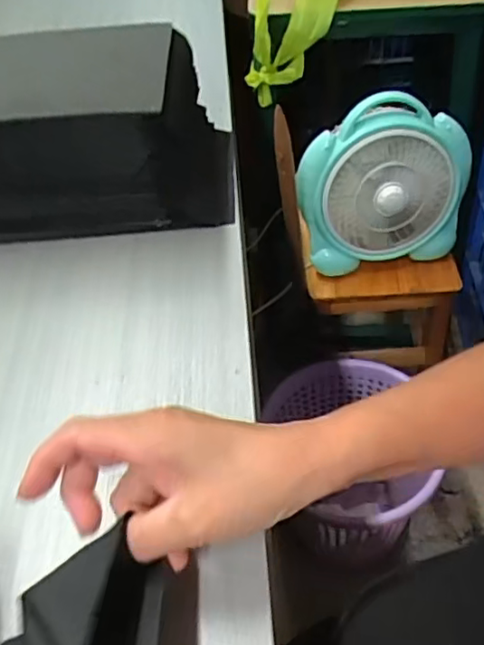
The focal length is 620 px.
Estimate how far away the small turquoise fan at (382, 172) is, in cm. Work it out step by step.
Opposite edges: (386, 90), (385, 261)
Physical size ≈ 23.6 cm
Apparent size = sqrt((386 - 385)^2 + (261 - 90)^2) = 171 px
Depth = focal length * physical size / apparent size = 620 * 23.6 / 171 = 85.6 cm
